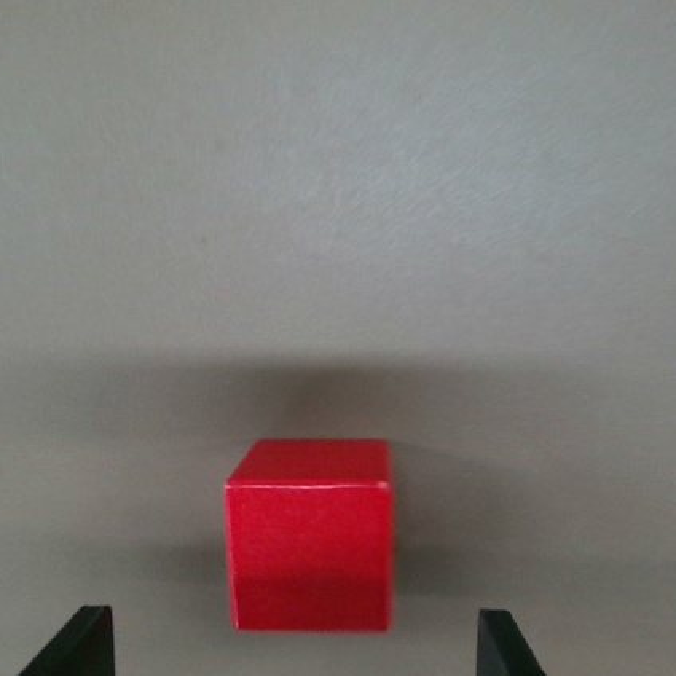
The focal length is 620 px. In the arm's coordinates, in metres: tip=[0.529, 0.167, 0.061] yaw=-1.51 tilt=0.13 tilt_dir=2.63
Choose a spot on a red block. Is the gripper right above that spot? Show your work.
Red block: pixel (308, 503)
Spot straight below the gripper: (306, 584)
Gap right in the image ~ 0.002 m
Gap up in the image ~ 0.025 m
Image right, in the arm's axes = (cos(yaw), sin(yaw)) = (cos(-1.51), sin(-1.51)) = (0.061, -0.998)
Image up, in the arm's axes = (-sin(yaw), cos(yaw)) = (0.998, 0.061)
Move = gap right * image right + gap up * image up = 0.002 * (0.061, -0.998) + 0.025 * (0.998, 0.061) = (0.025, 0.000) m
Goal = tip + move = (0.529, 0.167) + (0.025, 0.000) = (0.554, 0.167) m
Length of the move = sqrt(0.025**2 + 0.000**2) = 0.025 m
Lined up (within 0.02 m)? 0.025 >= 0.02, so no
